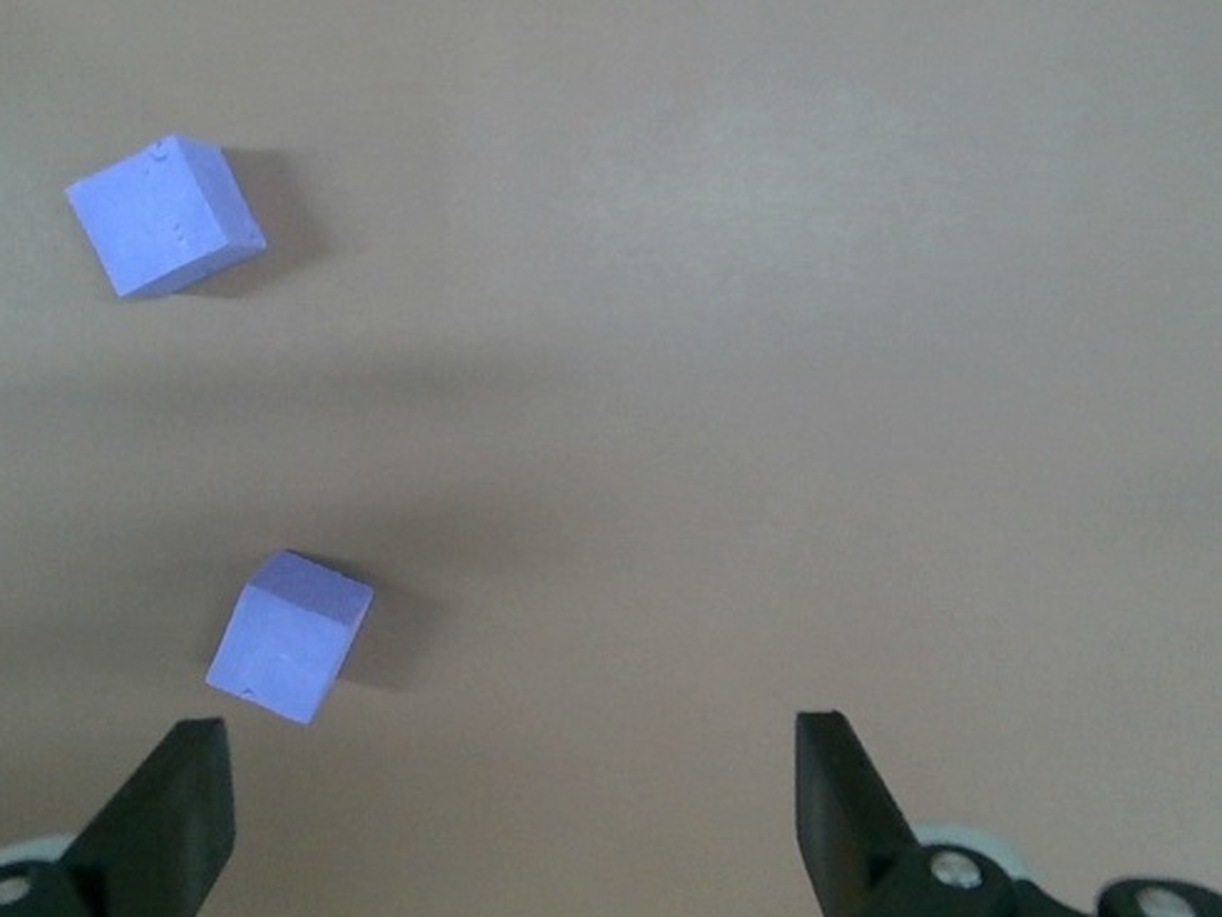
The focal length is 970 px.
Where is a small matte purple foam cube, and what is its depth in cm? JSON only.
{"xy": [301, 610], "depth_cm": 48.7}
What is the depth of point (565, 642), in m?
0.554
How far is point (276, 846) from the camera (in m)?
0.566
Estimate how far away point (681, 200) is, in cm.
52.6
